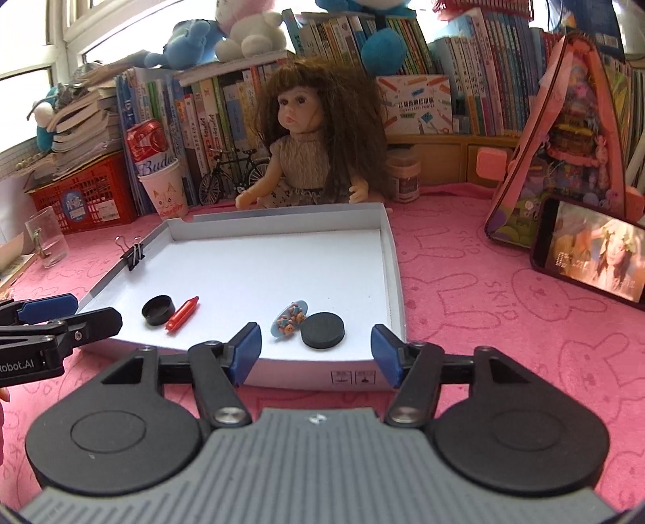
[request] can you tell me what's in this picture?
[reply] a robot gripper faces a table with a pink bunny-patterned cloth, where a shallow white tray holds a few small items in front of a long-haired doll, rows of books, plush toys and a phone playing a video.
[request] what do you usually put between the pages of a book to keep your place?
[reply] a bookmark
[request] Say whether the black flat disc at column 324, row 331 is located less than 100 mm from the camera that shot this. Return JSON.
[reply] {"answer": false}
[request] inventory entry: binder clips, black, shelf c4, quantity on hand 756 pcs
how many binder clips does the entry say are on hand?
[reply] the entry says 756 pcs are on hand.
[request] What's the depth to pixel column 282, row 353, in mm? Return JSON.
[reply] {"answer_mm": 214}
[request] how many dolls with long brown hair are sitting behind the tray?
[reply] there's one doll sitting there.
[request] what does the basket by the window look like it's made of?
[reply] it looks like it's made of plastic.
[request] Is pixel column 244, row 271 farther from the camera than pixel column 248, row 173, or is it the other way around? Return JSON.
[reply] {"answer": "pixel column 248, row 173"}
